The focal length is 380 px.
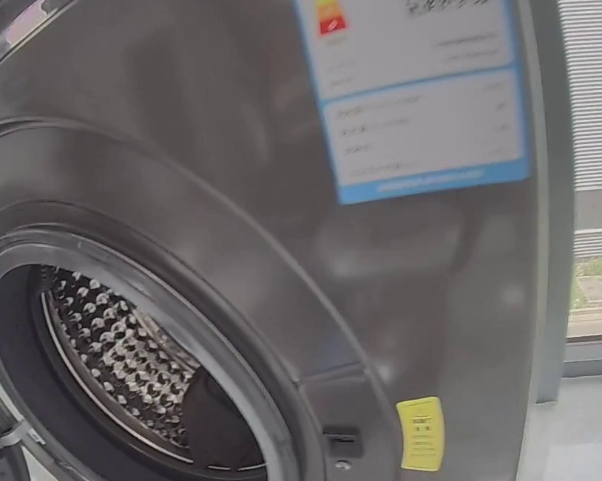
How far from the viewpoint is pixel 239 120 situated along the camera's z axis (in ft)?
0.478

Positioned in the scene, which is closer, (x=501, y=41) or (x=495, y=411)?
(x=501, y=41)

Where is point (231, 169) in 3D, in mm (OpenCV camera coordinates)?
(-28, -29, 155)

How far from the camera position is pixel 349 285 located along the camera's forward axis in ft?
0.517

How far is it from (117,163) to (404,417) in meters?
0.186

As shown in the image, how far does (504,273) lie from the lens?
136 millimetres

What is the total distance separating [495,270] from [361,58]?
0.090 meters

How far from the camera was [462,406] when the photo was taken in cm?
16.1

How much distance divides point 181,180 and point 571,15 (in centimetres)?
68.4

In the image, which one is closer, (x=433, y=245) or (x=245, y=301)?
(x=433, y=245)

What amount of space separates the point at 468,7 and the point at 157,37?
0.370 feet

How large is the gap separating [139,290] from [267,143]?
11.3 cm

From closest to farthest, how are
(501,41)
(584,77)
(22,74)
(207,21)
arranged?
(501,41)
(207,21)
(22,74)
(584,77)

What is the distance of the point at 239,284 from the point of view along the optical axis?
0.180 m

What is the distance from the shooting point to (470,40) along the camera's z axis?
11.3cm

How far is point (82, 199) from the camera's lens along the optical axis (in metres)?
0.192

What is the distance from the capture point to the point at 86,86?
0.159 m

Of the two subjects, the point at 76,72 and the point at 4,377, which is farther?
the point at 4,377

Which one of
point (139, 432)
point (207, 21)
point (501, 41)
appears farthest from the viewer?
point (139, 432)

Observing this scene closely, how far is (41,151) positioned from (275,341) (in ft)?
0.534

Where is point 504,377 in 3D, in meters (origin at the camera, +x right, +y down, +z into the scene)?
(0.090, 0.058, 0.150)

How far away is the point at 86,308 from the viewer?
38.4 centimetres

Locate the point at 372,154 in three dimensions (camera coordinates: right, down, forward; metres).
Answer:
(0.025, -0.031, 0.136)
